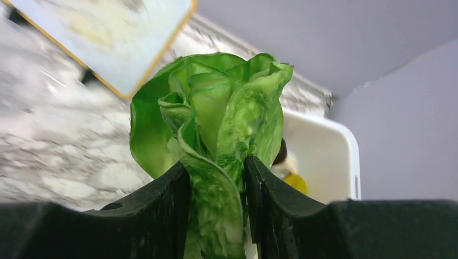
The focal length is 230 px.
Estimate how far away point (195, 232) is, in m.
0.116
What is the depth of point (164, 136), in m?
0.150
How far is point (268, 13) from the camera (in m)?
0.504
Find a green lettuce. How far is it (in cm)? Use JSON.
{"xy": [207, 113], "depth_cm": 13.4}
